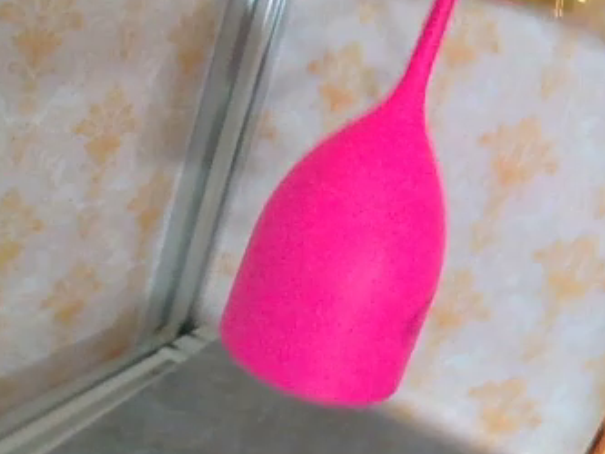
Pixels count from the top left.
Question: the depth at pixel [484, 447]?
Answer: Somewhere near 0.545m.

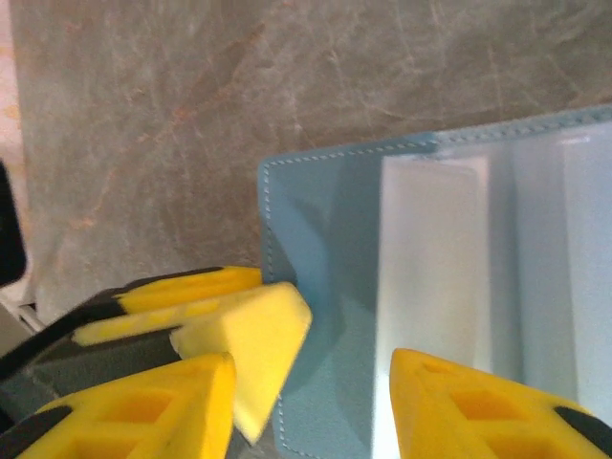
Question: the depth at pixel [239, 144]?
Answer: Somewhere near 0.158m.

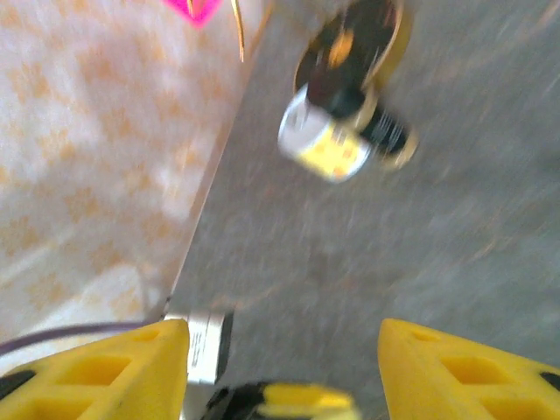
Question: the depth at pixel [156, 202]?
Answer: Somewhere near 0.613m.

